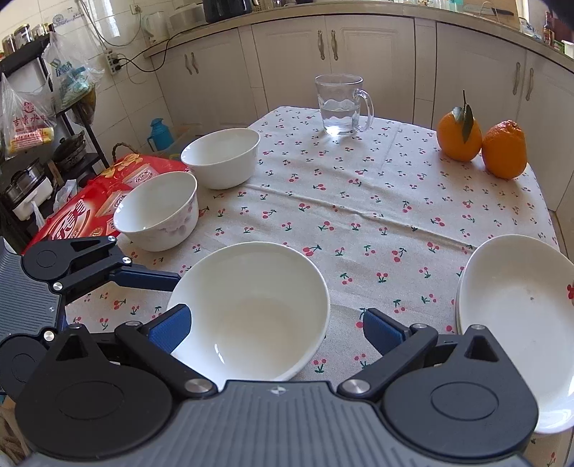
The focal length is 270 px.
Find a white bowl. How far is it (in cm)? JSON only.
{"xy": [226, 167], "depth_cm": 30.8}
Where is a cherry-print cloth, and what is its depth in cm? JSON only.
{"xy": [391, 219], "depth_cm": 27.2}
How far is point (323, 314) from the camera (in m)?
0.139
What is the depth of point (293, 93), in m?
1.164
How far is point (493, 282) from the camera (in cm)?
18.7
